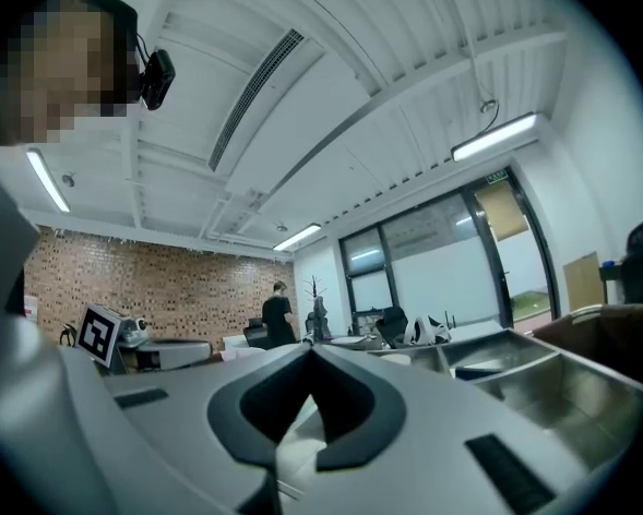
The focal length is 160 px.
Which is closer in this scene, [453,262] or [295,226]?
[453,262]

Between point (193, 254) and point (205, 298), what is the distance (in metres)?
0.95

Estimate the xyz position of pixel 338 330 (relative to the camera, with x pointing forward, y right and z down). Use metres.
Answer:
(3.199, 0.364, 1.469)

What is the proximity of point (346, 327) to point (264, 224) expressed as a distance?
2.68 meters

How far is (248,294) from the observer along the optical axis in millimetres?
3559

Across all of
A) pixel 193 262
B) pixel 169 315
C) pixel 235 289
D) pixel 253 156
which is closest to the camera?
pixel 253 156

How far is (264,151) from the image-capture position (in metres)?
1.31

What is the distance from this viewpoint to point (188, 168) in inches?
58.99

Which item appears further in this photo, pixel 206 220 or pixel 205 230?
pixel 205 230

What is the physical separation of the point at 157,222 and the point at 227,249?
59.83 inches

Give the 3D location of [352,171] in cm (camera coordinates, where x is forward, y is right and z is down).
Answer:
(227.7, 45.7, -125.5)

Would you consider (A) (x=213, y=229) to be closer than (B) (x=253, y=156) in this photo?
No

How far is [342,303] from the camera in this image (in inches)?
129.15

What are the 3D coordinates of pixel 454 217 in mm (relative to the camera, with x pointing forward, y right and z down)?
(2359, 2232, -669)

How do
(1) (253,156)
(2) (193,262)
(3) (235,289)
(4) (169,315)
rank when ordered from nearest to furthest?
(1) (253,156), (4) (169,315), (2) (193,262), (3) (235,289)

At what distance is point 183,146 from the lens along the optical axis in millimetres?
1284

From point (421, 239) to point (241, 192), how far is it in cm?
290.4

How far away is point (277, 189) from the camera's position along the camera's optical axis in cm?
205.7

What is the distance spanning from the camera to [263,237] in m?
3.70

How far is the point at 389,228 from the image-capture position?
3.14 metres

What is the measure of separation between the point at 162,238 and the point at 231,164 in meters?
2.30

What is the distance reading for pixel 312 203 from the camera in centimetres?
290.6

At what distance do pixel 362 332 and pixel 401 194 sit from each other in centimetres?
272.7
